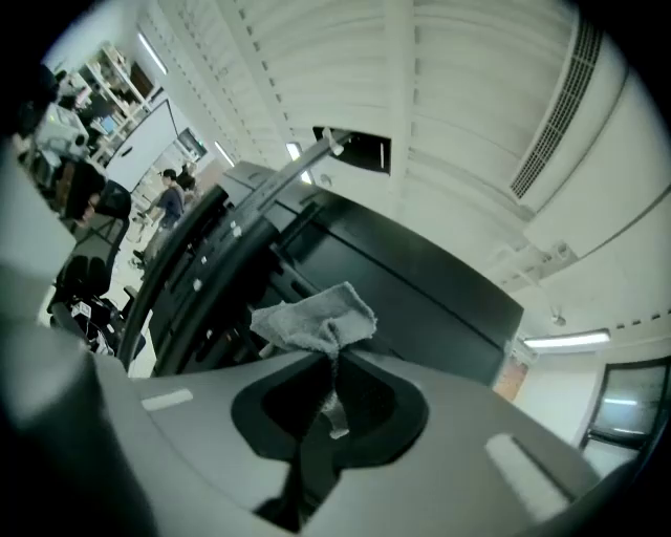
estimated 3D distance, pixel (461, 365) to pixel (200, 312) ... 16 inches.
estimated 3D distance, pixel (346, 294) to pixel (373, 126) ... 71 inches.
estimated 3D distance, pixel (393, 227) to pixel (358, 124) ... 65 inches.
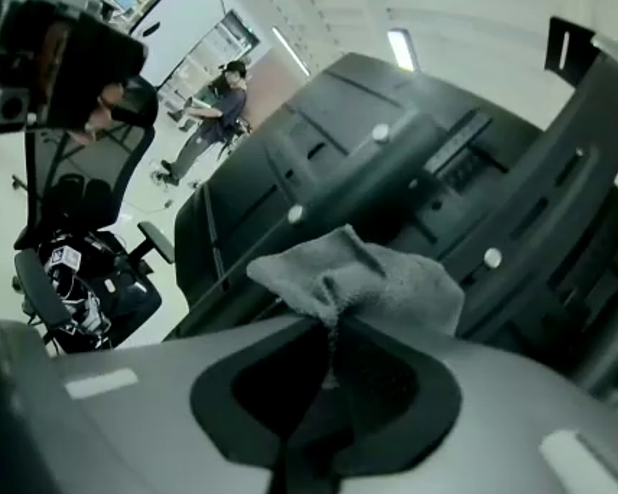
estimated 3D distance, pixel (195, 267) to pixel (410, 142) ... 18 inches.
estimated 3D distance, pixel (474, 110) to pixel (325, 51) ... 164 inches.
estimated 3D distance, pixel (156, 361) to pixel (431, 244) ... 7 inches.
